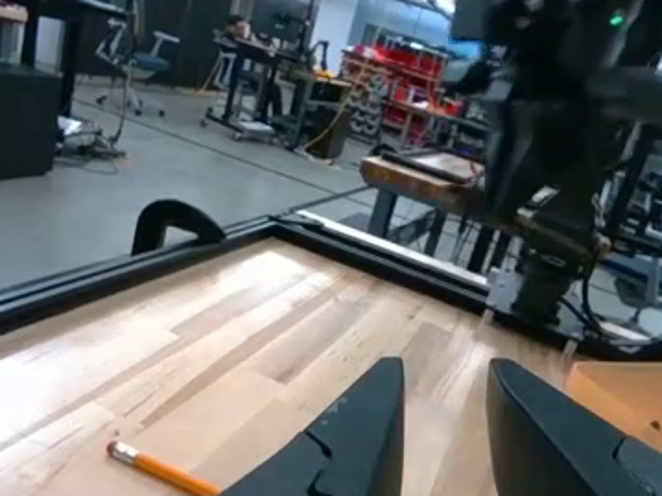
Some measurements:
Prompt: What forward distance along the approach axis separates the fingertips from the pencil at pixel column 124, row 452?
A) 19 cm B) 11 cm
Response: A) 19 cm

Prompt: Looking at the gripper, is the pencil at pixel column 124, row 452 off to its left or its right?
A) right B) left
Response: B) left

Prompt: In the wrist image, what vertical offset does the pencil at pixel column 124, row 452 have from the end effector's pointing axis?
A) up 15 cm B) down 15 cm
Response: B) down 15 cm

